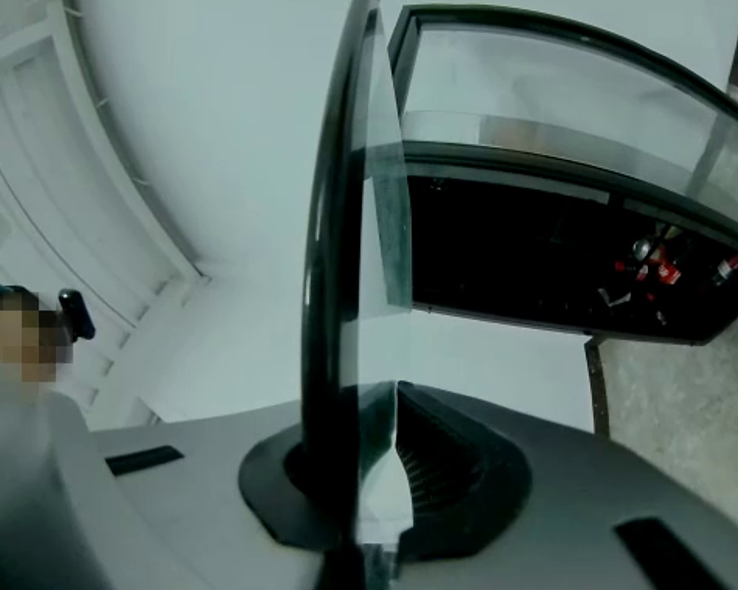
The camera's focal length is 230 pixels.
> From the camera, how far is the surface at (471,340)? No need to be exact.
approximately 107cm
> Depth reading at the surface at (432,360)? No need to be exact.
approximately 106cm
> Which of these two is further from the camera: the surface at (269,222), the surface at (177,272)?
the surface at (177,272)
